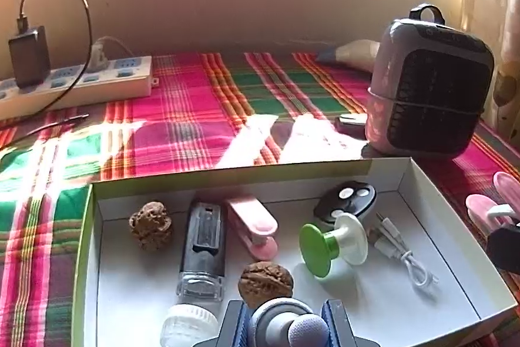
<question>Need depth of the pink clip near (253, 220) from the camera.</question>
<answer>220 millimeters</answer>
<question>How long is the pink clip near (253, 220) in reality?</question>
<answer>45 millimeters</answer>
